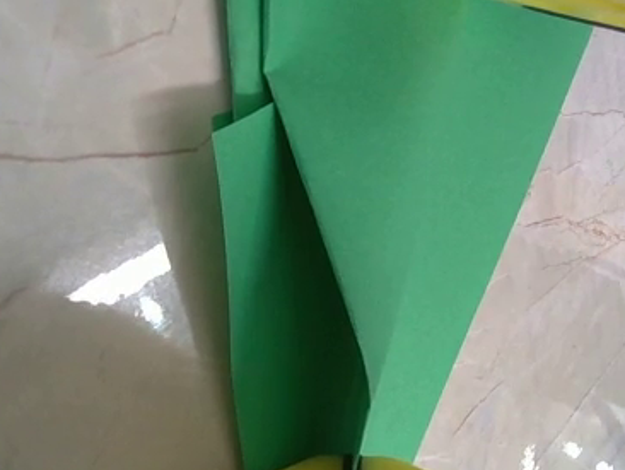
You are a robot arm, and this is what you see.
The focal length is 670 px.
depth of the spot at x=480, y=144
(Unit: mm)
111
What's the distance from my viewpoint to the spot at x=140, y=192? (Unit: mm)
68
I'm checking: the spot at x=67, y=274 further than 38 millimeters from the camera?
yes
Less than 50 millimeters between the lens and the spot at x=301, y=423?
no
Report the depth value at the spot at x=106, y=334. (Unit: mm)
68
